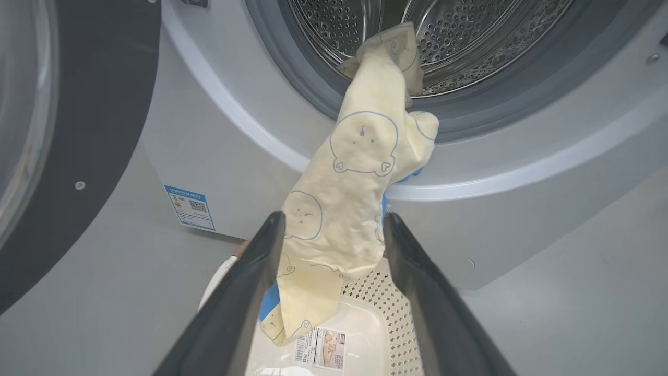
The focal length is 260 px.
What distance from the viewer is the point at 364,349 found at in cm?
42.0

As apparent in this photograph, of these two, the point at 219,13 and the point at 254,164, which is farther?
the point at 254,164

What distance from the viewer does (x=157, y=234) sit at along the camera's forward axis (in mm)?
488

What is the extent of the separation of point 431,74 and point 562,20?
1.127 ft

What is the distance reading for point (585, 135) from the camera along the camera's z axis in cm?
26.4

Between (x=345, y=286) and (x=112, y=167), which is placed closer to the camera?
(x=112, y=167)

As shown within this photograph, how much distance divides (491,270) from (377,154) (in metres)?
0.364

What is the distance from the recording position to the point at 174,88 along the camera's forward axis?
0.877 ft

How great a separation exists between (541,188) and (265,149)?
33.9 cm

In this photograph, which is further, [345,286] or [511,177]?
[345,286]

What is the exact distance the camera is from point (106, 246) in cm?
45.4

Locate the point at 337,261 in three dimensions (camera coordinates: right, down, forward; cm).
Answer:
(0.3, 10.7, 33.6)

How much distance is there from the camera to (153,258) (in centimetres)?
45.8

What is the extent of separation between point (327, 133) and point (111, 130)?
8.04 inches

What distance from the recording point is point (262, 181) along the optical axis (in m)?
0.358

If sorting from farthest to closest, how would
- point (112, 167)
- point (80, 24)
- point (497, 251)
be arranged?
point (497, 251)
point (112, 167)
point (80, 24)

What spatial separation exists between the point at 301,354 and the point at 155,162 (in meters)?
0.367

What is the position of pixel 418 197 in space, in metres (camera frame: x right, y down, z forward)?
(0.112, 0.023, 0.343)

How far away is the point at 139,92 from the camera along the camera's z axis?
19.7 centimetres

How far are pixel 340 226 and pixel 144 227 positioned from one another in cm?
42.7

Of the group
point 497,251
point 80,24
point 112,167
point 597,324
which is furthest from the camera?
point 597,324

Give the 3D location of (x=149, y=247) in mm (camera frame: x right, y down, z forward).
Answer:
(-352, 127, 470)

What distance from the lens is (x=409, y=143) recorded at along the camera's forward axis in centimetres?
28.1
